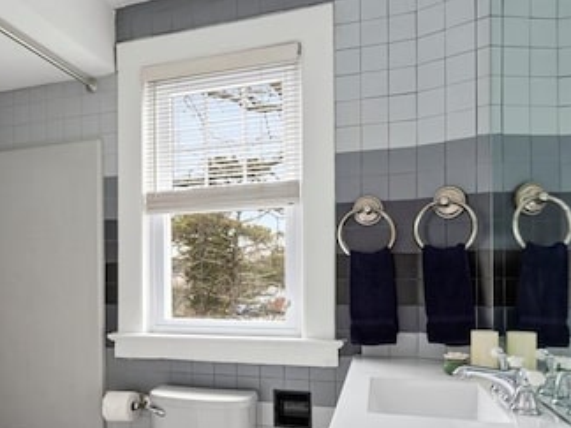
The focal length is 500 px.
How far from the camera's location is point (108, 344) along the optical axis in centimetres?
219

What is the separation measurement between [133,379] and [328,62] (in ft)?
5.17

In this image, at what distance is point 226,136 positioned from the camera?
221 cm

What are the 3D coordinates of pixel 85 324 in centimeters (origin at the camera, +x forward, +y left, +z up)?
(221, 94, -52)

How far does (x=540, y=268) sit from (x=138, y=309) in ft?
5.00

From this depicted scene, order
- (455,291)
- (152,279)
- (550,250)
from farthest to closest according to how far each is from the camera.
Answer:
(152,279)
(455,291)
(550,250)

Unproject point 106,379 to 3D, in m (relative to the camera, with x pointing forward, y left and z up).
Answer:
(2.17, 0.83, -0.77)

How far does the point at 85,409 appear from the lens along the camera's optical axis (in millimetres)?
2138

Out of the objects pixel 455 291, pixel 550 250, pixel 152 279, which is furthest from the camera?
pixel 152 279

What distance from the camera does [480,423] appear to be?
46.6 inches

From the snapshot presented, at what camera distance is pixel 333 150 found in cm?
206

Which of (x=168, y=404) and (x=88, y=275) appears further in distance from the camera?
(x=88, y=275)

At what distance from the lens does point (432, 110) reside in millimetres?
2013

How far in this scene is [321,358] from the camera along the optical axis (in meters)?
1.93

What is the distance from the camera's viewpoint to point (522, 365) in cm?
151

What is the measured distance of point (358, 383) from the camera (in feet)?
4.98

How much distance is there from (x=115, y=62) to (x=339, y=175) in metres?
1.14

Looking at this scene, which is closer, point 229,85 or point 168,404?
point 168,404

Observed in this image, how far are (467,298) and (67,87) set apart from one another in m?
1.98

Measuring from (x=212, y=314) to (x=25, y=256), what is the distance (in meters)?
1.01

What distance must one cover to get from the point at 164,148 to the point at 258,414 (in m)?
1.23

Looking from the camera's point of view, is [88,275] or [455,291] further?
[88,275]

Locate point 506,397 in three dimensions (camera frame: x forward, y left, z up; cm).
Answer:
(136, -57, -48)
